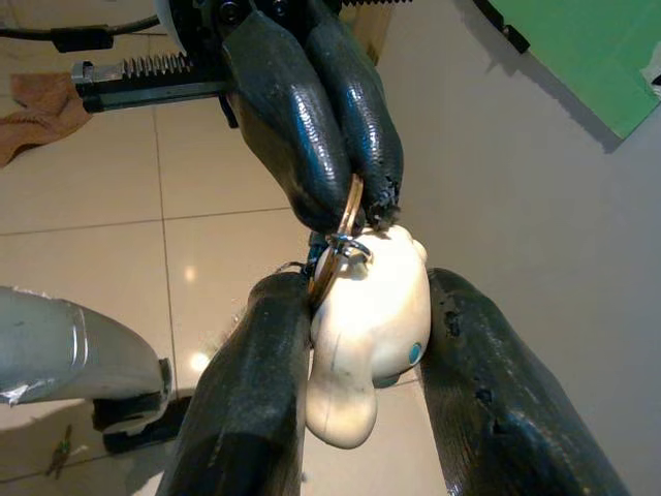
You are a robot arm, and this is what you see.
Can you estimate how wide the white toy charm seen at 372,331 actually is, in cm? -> 2.1 cm.
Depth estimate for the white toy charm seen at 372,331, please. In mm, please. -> 74 mm.
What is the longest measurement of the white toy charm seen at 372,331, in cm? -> 4.3 cm.
